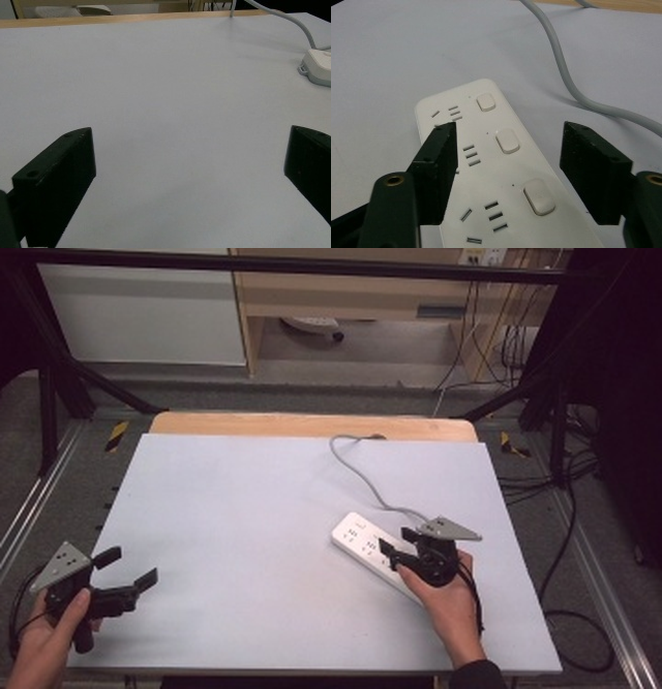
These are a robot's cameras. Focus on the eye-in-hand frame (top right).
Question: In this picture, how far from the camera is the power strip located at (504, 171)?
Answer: 13 cm

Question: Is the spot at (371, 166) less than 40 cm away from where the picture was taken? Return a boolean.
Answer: true

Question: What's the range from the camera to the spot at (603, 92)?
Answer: 21 cm

